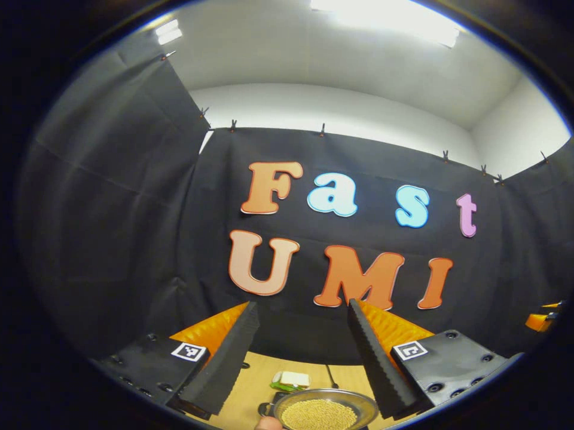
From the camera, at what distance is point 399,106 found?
1.619 m

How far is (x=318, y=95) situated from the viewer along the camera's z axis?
1.711 meters

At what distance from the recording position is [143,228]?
600mm

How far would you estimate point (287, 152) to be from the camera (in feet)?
3.324

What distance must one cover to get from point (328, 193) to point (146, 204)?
809 millimetres

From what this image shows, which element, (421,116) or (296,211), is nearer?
(296,211)

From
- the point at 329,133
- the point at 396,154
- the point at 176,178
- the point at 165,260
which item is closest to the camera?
the point at 165,260

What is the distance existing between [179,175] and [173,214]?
22.2 cm

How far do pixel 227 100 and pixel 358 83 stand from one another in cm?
157.0

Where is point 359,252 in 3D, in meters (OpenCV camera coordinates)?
(0.308, 0.181, 0.758)

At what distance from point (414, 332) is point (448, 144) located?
2.426 m

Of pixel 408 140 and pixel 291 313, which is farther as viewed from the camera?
pixel 408 140

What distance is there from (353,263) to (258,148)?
868 millimetres

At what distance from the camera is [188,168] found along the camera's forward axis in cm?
89.8

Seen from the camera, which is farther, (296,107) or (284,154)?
(296,107)

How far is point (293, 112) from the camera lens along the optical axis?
1.646 meters

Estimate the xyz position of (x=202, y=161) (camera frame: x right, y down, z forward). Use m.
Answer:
(-0.494, -0.353, 1.002)

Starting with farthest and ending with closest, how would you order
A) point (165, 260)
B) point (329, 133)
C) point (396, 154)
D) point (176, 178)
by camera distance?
point (329, 133)
point (396, 154)
point (176, 178)
point (165, 260)

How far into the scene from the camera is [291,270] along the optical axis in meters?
0.782

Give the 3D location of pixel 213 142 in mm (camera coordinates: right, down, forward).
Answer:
(-465, -515, 1060)

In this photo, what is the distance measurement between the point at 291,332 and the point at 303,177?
0.843 m

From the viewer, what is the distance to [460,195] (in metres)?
0.752

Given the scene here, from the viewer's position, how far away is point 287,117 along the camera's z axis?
1.622 m
